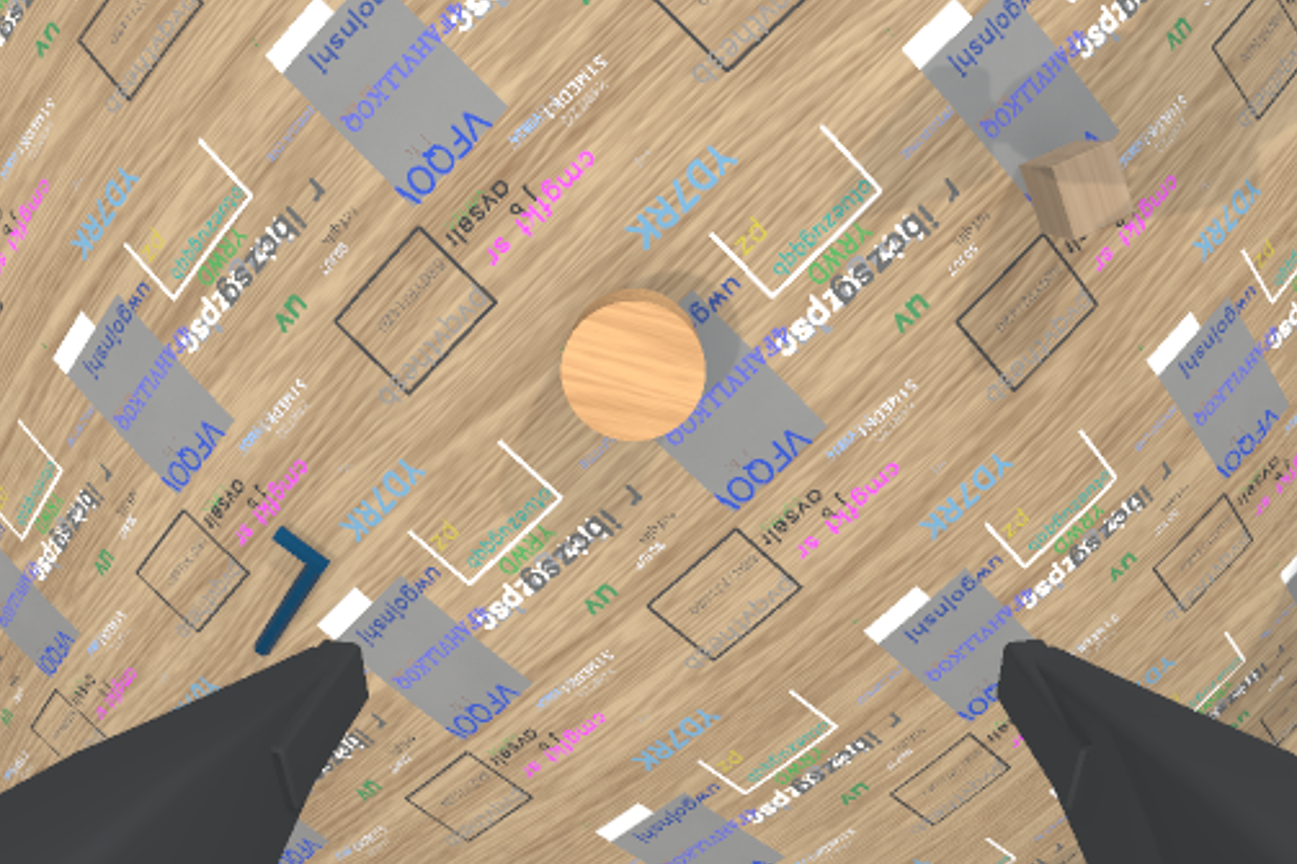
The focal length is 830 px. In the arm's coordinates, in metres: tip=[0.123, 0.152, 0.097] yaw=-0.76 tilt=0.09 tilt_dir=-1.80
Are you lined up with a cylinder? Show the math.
Cylinder: at (633, 364)
Spot straight below the gripper: (656, 363)
Gap right in the picture ≈ -0.008 m
Gap up in the picture ≈ -0.001 m
Picture right, in the arm's axes = (cos(yaw), sin(yaw)) = (cos(-0.76), sin(-0.76)) = (0.725, -0.689)
Picture up, in the arm's axes = (-sin(yaw), cos(yaw)) = (0.689, 0.725)
Move = gap right · picture right + gap up · picture up = -0.008 · (0.725, -0.689) + (-0.001) · (0.689, 0.725) = (-0.006, 0.005) m
Goal = tip + move = (0.123, 0.152) + (-0.006, 0.005) = (0.117, 0.157) m
Length of the move = √((-0.006)² + 0.005²) = 0.008 m
Lined up (within 0.02 m)? 0.008 < 0.02, so yes
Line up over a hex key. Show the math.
Hex key: at (295, 591)
Spot straight below the gripper: (656, 363)
Gap right in the picture ≈ -0.143 m
Gap up in the picture ≈ -0.096 m
Picture right, in the arm's axes = (cos(yaw), sin(yaw)) = (cos(-0.76), sin(-0.76)) = (0.725, -0.689)
Picture up, in the arm's axes = (-sin(yaw), cos(yaw)) = (0.689, 0.725)
Move = gap right · picture right + gap up · picture up = -0.143 · (0.725, -0.689) + (-0.096) · (0.689, 0.725) = (-0.170, 0.029) m
Goal = tip + move = (0.123, 0.152) + (-0.170, 0.029) = (-0.047, 0.181) m
Length of the move = √((-0.170)² + 0.029²) = 0.172 m
Lined up already (within 0.02 m)? 0.172 ≥ 0.02, so no
